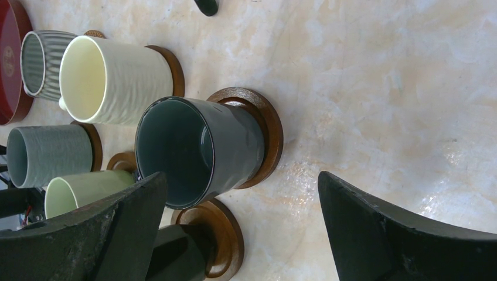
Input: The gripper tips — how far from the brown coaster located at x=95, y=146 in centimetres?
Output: 37.4
